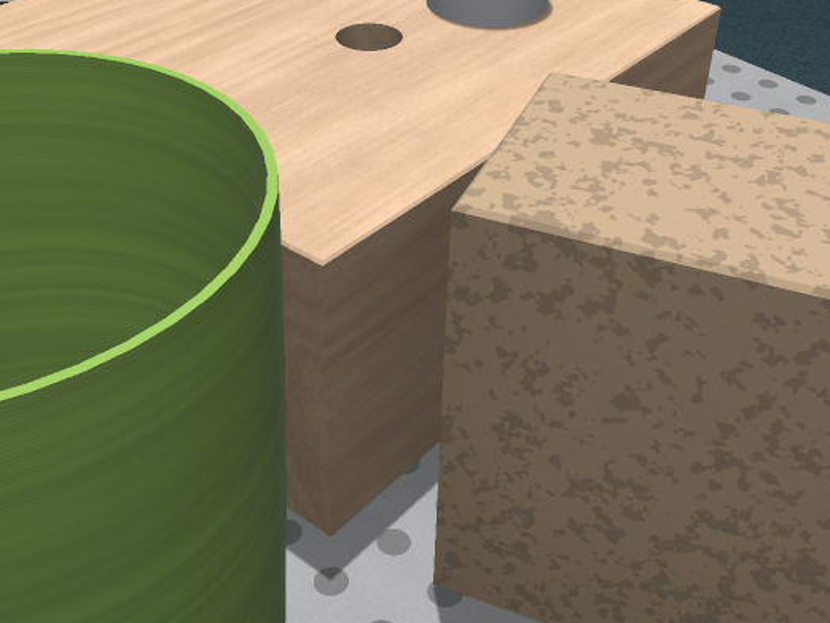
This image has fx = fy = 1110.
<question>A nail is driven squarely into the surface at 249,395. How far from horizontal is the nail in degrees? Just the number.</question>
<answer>1</answer>
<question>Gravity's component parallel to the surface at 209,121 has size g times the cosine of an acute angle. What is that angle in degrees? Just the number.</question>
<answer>1</answer>
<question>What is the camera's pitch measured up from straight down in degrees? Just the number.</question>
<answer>52</answer>
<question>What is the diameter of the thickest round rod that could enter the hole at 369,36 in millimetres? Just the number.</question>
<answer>14</answer>
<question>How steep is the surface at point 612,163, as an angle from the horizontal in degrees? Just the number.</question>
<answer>0</answer>
